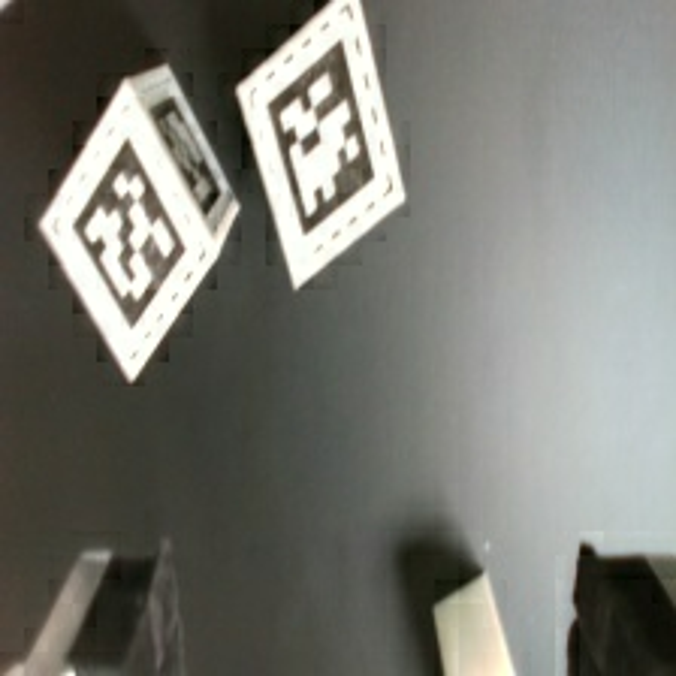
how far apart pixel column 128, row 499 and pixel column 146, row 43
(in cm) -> approx. 8.5 cm
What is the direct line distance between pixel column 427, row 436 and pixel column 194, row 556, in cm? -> approx. 8.5 cm
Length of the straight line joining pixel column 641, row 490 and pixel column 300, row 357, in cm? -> approx. 12.3 cm
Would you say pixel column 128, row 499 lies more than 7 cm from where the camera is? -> yes
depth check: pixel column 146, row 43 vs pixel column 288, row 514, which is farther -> pixel column 288, row 514
